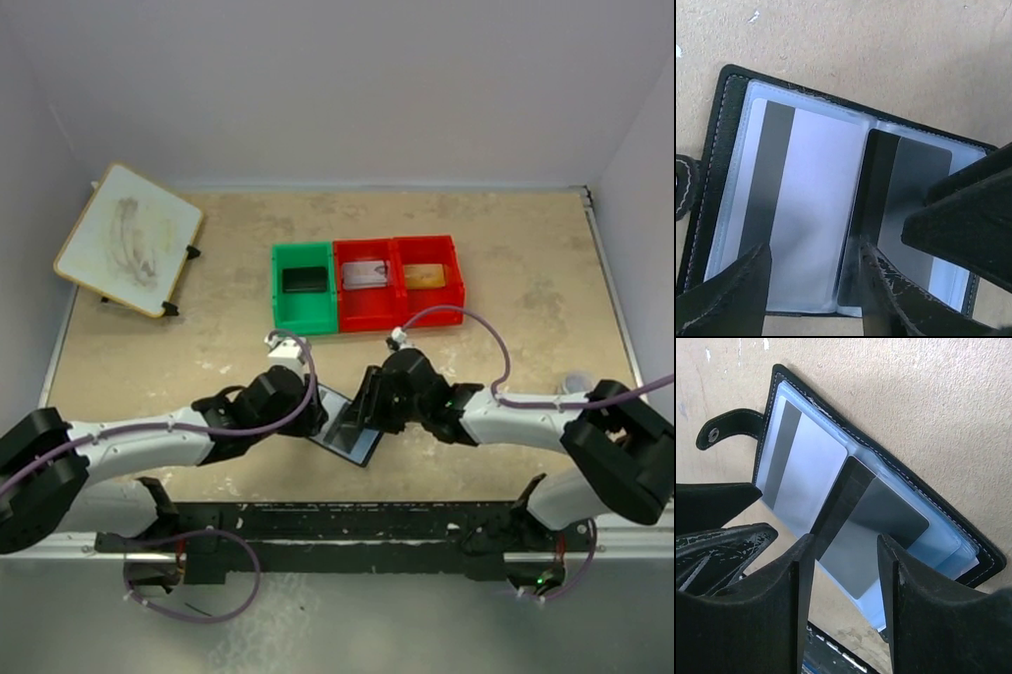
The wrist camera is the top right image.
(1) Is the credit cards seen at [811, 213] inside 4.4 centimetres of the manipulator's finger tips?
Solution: Yes.
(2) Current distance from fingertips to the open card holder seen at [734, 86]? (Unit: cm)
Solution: 7.5 centimetres.
